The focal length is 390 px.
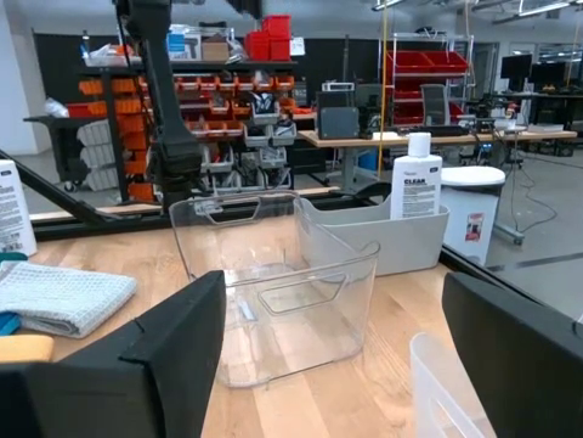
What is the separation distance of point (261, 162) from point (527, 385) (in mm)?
2825

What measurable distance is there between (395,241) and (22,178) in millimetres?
644

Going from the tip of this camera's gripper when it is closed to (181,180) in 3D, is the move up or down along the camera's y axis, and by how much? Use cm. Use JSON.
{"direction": "up", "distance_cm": 9.0}

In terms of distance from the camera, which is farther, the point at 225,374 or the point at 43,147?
the point at 43,147

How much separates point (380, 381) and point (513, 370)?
0.29m

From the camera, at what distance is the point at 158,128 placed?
0.69 metres

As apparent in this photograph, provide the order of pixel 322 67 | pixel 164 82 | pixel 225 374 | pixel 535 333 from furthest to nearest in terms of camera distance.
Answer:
pixel 322 67 > pixel 164 82 > pixel 225 374 > pixel 535 333

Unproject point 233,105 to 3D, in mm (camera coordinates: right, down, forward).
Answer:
(-405, -803, 2790)

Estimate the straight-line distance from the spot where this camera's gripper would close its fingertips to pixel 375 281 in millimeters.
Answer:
424

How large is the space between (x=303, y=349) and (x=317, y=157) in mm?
2831

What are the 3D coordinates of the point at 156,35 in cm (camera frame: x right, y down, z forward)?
(-23.3, -31.6, 68.2)

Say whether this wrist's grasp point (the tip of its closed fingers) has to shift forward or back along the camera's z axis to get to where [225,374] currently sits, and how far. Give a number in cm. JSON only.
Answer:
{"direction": "forward", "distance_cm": 24.7}

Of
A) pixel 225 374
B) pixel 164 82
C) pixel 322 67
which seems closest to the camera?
pixel 225 374

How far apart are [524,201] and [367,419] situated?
3.94 m

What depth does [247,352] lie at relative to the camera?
14.97 inches

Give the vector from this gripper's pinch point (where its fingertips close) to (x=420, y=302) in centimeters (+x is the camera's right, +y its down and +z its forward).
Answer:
(14.1, 8.0, 35.3)

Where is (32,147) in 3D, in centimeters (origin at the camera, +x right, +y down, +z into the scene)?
(-287.9, -79.0, 441.5)

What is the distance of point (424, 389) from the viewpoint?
259mm

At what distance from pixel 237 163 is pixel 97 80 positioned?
107.5 cm

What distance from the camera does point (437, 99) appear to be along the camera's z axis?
319.7 centimetres

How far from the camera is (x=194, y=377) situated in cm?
8.1

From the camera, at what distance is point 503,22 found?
4413 millimetres

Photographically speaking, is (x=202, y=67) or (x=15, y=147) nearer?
(x=202, y=67)

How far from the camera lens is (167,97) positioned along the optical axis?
2.280 ft

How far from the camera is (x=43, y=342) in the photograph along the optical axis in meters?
0.38

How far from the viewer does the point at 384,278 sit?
0.52 meters
